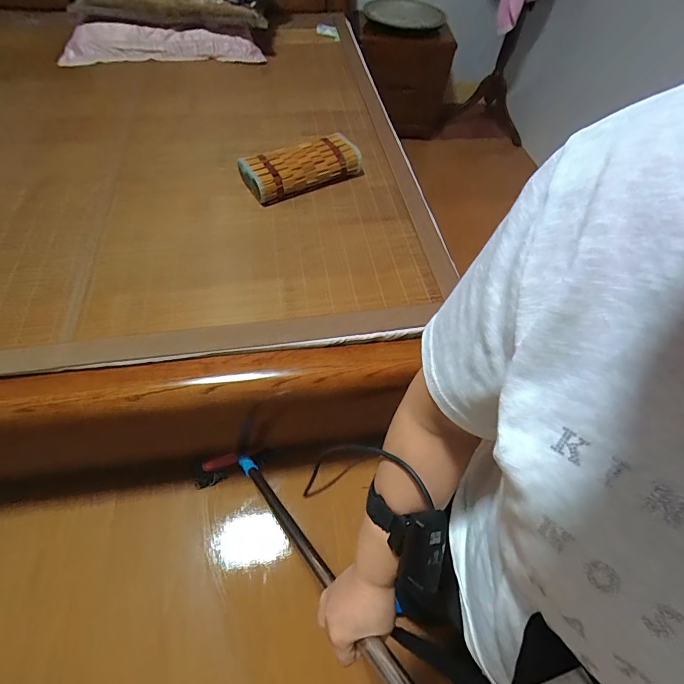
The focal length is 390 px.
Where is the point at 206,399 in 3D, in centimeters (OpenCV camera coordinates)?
(-28.1, 11.9, 80.5)

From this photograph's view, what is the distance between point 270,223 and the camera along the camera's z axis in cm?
104.9

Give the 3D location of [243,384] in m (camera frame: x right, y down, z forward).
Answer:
(-0.207, 0.089, 0.812)

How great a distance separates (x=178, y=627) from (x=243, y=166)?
3.997 feet

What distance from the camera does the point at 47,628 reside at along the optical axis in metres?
0.918

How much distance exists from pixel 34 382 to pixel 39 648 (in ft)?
2.113

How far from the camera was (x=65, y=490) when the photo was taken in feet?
3.452

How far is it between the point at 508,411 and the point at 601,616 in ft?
0.314

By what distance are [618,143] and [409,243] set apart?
887 mm

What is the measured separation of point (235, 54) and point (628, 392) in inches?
77.17

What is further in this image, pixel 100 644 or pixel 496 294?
pixel 100 644

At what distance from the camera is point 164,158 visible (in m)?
1.213

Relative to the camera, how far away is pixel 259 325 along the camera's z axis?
865 millimetres

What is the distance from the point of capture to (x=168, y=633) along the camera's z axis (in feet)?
3.143

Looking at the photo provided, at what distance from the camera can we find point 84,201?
1067mm

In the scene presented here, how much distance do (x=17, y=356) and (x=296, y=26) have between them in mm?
1793

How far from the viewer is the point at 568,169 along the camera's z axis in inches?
7.28

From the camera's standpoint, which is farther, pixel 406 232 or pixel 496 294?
pixel 406 232

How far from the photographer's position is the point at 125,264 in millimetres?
943

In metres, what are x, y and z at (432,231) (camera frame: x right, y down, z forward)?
(0.255, -0.309, 1.083)

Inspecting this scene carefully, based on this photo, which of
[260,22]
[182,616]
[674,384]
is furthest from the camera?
[260,22]

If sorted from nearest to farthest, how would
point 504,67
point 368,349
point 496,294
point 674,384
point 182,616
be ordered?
1. point 674,384
2. point 496,294
3. point 368,349
4. point 182,616
5. point 504,67

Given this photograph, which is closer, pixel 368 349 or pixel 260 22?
pixel 368 349
